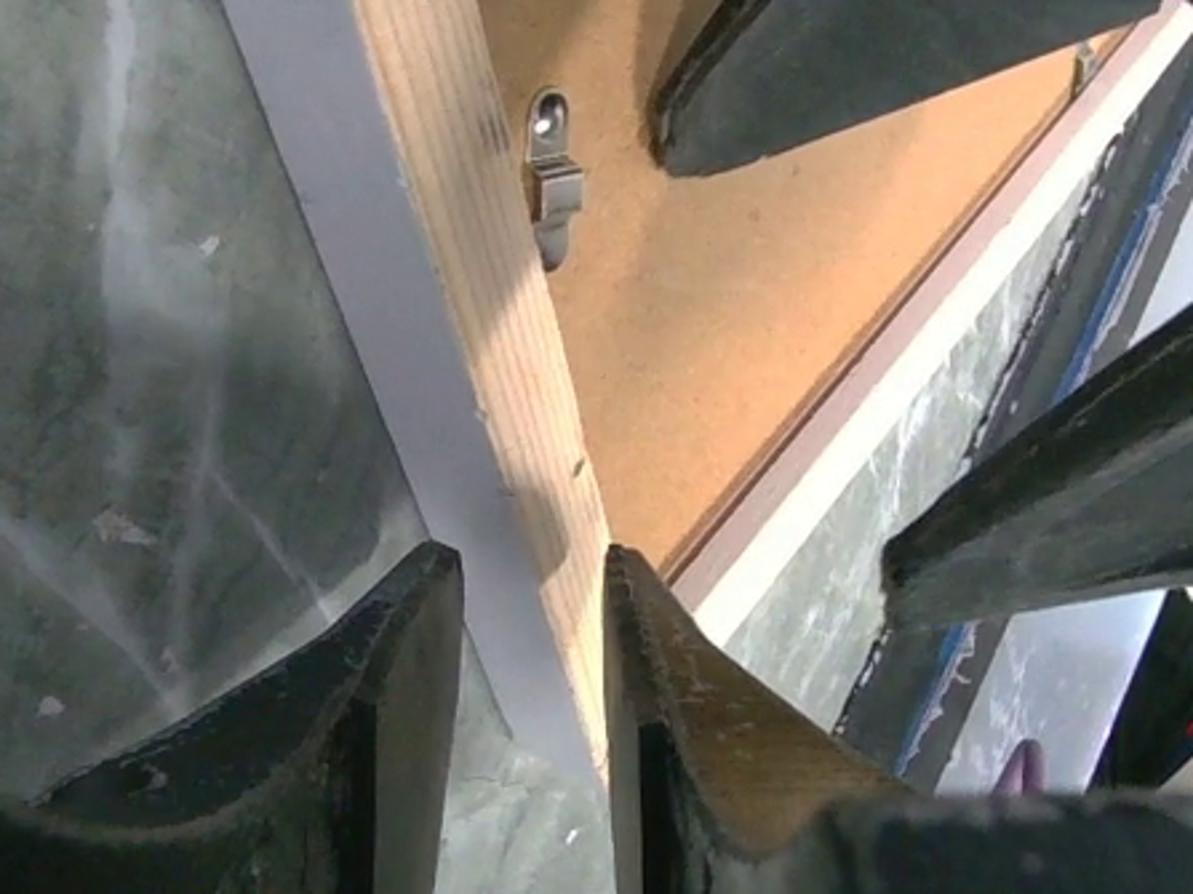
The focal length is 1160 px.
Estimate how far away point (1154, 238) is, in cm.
43.5
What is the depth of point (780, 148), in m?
0.16
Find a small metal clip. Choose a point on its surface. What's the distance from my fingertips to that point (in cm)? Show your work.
Where the fingertips would meet: pixel (529, 559), depth ≈ 14.9 cm
Small metal clip: pixel (551, 174), depth ≈ 14.2 cm
Forward = object depth - fingertip depth = 14.2 - 14.9 = -0.7 cm
Right of the fingertips ≈ 0.3 cm
Down from the fingertips ≈ -4.8 cm
Straight-line distance = √(forward² + right² + down²) = √((-0.7)² + 0.3² + (-4.8)²) = 4.9 cm
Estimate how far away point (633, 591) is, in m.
0.12
